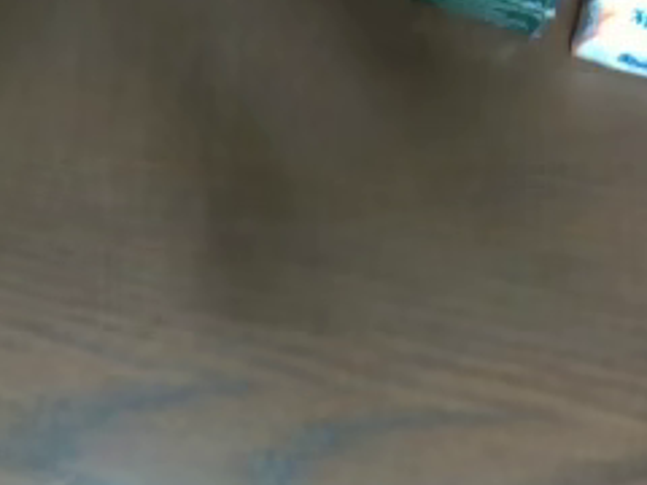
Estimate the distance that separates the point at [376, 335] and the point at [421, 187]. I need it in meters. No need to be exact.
Around 0.07m
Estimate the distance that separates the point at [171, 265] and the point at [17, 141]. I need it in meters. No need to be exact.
Around 0.08m
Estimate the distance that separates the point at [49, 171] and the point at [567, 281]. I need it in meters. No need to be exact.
Around 0.22m
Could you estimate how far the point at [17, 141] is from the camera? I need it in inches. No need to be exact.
Around 14in
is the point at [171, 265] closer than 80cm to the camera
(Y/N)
Y
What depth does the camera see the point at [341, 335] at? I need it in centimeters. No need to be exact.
Around 36cm
